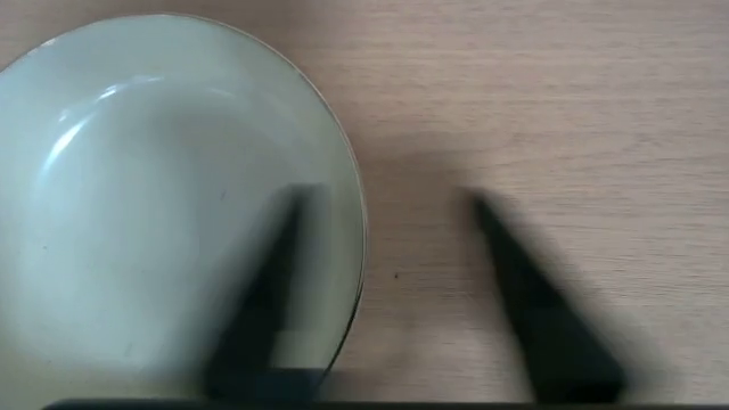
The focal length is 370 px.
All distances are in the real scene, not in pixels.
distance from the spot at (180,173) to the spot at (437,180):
10 centimeters
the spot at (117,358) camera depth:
13 centimeters
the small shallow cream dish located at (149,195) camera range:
14 centimeters
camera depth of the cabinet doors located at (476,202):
Cabinet doors not found
